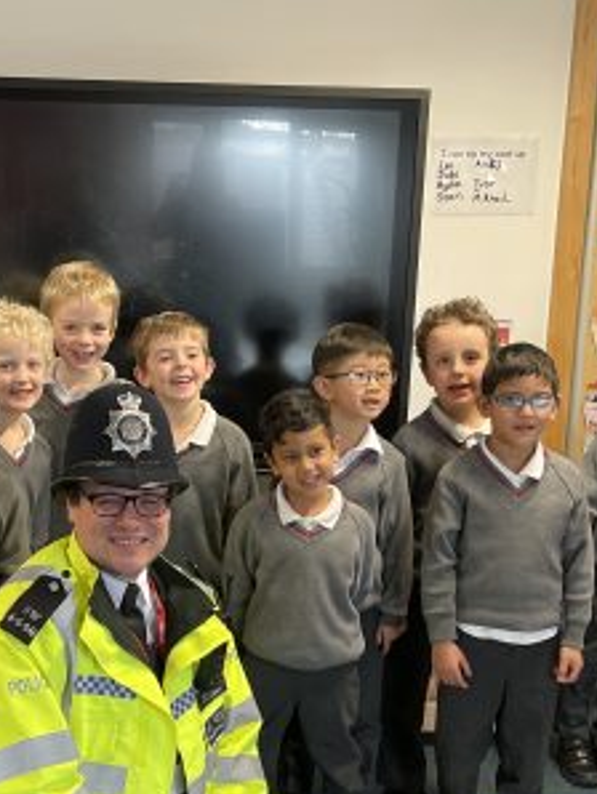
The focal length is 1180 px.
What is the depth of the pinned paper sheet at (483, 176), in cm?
349.4
